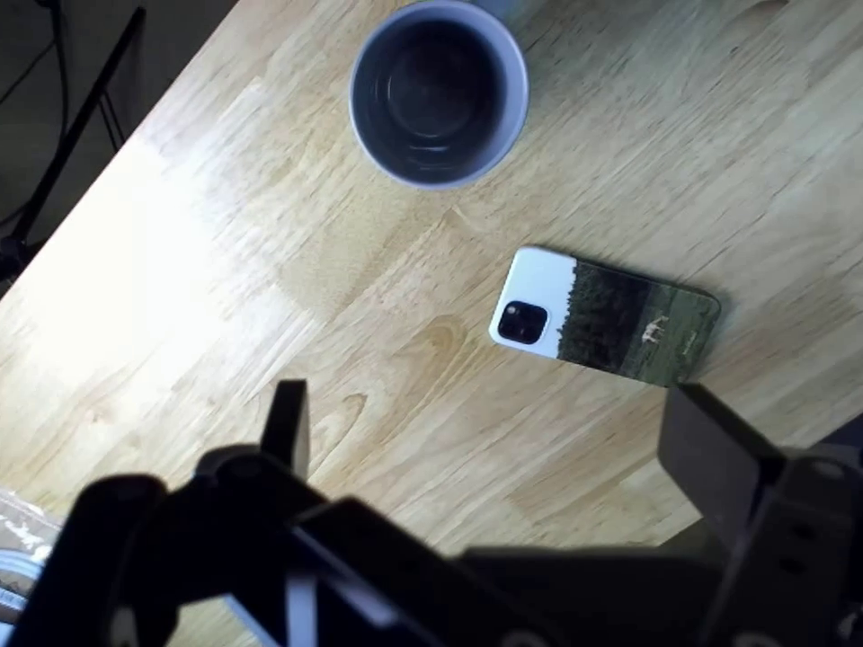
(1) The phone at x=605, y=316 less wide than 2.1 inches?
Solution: No.
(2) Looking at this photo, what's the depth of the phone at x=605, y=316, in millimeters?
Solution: 466 millimeters.
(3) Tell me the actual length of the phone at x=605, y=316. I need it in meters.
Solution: 0.15 meters.
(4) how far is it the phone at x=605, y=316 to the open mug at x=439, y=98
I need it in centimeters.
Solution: 19 centimeters.
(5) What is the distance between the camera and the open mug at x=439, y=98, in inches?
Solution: 17 inches.
